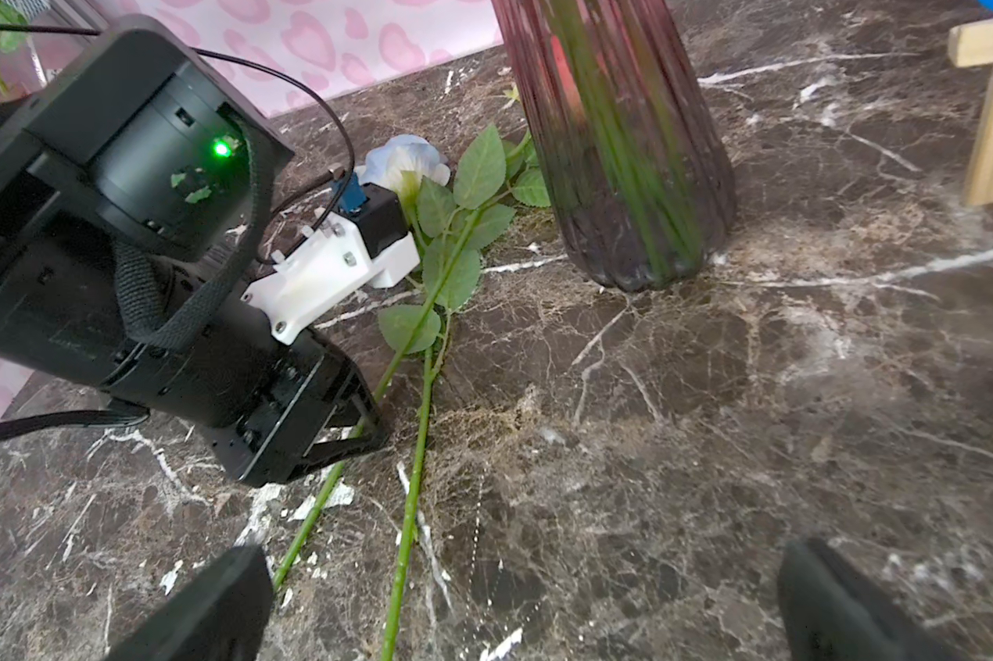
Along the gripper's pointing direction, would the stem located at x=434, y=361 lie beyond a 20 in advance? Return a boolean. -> False
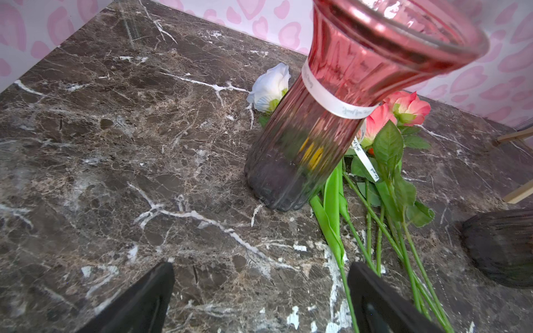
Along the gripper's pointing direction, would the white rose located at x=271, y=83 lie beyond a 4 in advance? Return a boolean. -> True
